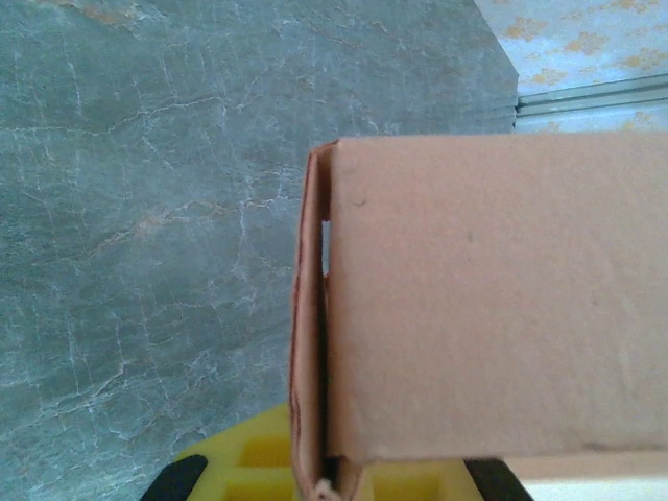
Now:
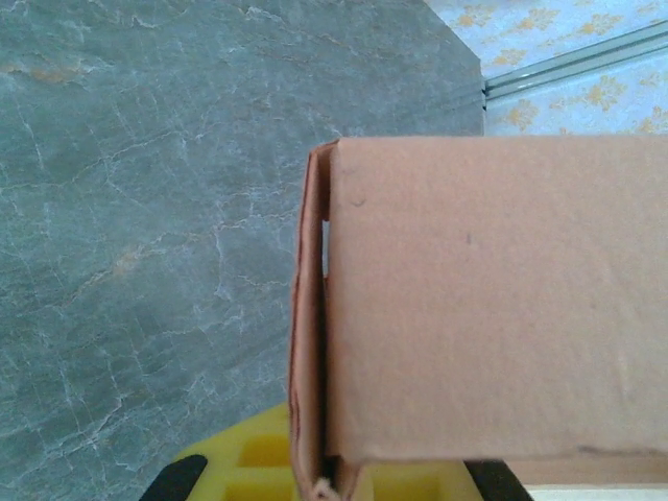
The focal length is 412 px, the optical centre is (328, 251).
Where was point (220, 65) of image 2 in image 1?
[272, 35]
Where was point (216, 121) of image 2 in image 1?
[259, 93]
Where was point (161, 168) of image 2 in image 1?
[198, 133]
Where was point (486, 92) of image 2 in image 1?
[518, 108]
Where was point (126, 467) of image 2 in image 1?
[119, 435]
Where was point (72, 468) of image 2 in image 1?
[65, 429]
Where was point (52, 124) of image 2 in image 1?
[96, 68]
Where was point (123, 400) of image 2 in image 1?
[126, 366]
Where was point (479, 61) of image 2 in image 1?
[517, 75]
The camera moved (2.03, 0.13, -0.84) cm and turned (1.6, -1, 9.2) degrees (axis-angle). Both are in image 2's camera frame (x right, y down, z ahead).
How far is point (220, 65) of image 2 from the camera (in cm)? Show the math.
In image 1: (272, 35)
Lens distortion: small
Without the rotation = (272, 35) rotated by (-1.6, 1, -9.2) degrees = (248, 61)
Parallax in x = 248 - 220 = 28 px
Pixels from centre = 248 - 328 = -80 px
Depth = (focal length * move right - pixels from centre * move ahead) / parallax = (412 * 2.03 - (-80) * (-0.84)) / 28 = (836.36 - 67.2) / 28 = 769.16 / 28 = 27.5 cm
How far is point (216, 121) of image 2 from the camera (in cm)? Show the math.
In image 1: (259, 93)
Lens distortion: small
Without the rotation = (259, 93) rotated by (-1.6, 1, -9.2) degrees = (244, 119)
Parallax in x = 244 - 216 = 28 px
Pixels from centre = 244 - 328 = -84 px
Depth = (focal length * move right - pixels from centre * move ahead) / parallax = (412 * 2.03 - (-84) * (-0.84)) / 28 = (836.36 - 70.56) / 28 = 765.8 / 28 = 27.3 cm
